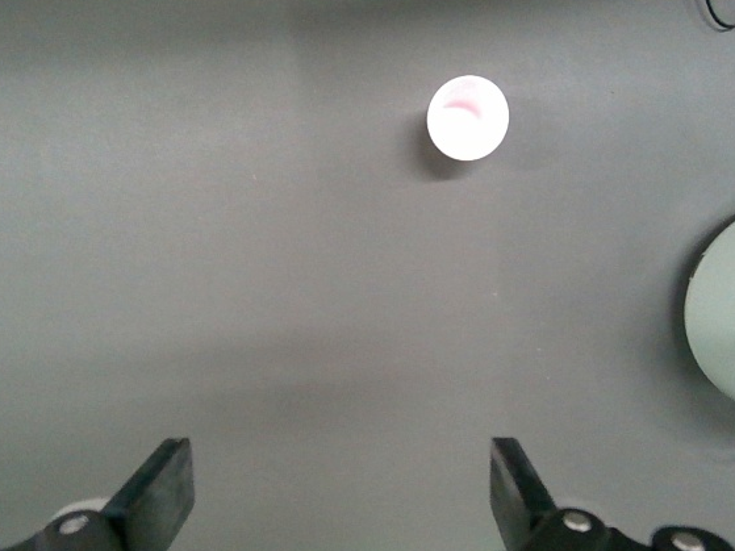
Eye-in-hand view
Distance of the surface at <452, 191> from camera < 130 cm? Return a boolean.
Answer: True
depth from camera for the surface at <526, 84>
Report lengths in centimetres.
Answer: Depth: 54.6 cm.
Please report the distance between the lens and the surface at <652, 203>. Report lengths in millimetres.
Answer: Close to 561 mm.
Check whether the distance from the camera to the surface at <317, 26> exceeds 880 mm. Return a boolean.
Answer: False
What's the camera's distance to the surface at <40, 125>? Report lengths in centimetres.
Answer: 58.3 cm, roughly.
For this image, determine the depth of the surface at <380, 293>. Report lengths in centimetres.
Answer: Its depth is about 59.7 cm.
